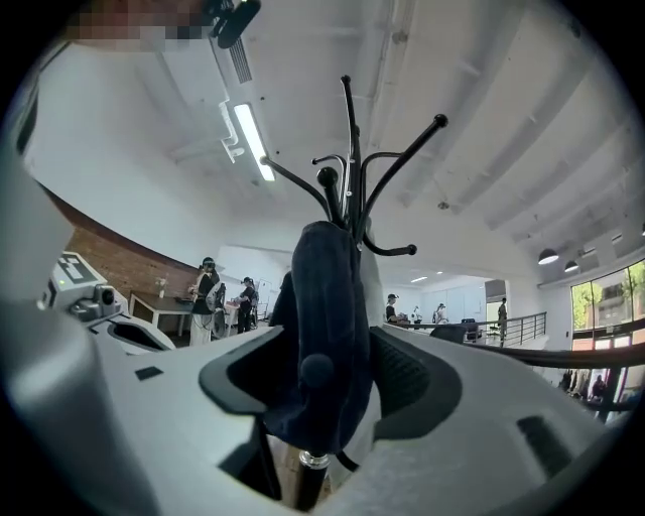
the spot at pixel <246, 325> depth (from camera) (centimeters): 355.3
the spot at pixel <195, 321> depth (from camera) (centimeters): 177.6
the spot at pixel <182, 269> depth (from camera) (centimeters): 227.7
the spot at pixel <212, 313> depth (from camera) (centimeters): 197.5
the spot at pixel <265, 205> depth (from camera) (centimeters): 339.1
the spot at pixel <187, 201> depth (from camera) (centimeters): 216.0
